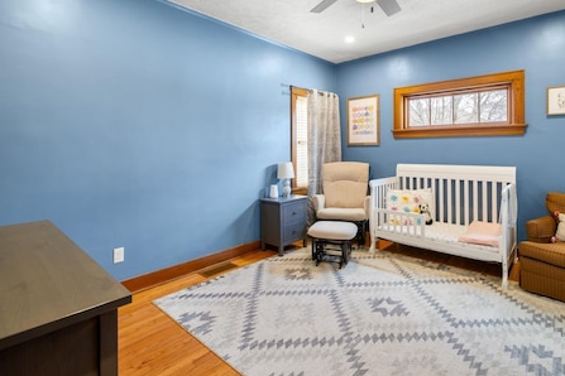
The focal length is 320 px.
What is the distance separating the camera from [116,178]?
2775 millimetres

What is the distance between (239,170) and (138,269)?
141 centimetres

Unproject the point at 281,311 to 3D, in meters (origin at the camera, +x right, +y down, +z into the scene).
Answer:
(0.00, 0.92, 2.46)

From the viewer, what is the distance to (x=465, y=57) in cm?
349

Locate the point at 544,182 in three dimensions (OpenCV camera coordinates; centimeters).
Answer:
(263, -6, 306)

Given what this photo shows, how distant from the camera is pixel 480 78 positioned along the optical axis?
3.39 metres

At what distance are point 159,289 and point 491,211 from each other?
11.3 feet

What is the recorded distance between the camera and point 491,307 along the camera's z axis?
234 centimetres

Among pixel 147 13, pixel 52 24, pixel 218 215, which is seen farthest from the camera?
pixel 218 215

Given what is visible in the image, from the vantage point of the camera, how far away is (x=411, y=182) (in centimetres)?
397

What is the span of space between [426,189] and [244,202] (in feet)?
7.00

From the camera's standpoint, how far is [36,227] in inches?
59.3

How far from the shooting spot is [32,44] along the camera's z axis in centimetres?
235

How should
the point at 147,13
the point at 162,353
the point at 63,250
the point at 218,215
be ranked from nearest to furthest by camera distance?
the point at 63,250, the point at 162,353, the point at 147,13, the point at 218,215

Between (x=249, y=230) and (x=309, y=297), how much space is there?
139 centimetres

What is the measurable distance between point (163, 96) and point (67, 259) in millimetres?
2257

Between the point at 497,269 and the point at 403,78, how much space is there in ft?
8.15

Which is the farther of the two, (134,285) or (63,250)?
(134,285)

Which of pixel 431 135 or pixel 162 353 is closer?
pixel 162 353

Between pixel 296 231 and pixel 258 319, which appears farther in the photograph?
pixel 296 231

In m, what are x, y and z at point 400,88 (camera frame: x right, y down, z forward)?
(1.54, -1.29, 4.09)

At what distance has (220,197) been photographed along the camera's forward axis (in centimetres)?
352

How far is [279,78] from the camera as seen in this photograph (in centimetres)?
403
